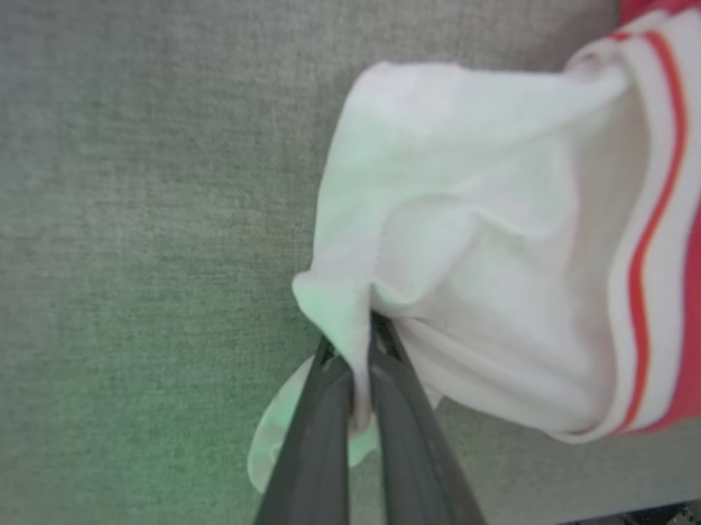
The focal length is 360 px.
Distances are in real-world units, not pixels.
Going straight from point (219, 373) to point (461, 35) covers 10.7 centimetres.
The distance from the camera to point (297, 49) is 8.2 centimetres.
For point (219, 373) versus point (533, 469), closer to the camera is point (219, 373).
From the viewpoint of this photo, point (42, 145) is 8.2 centimetres away.
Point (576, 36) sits 8.6 centimetres from the camera.
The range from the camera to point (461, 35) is 8.3 centimetres.
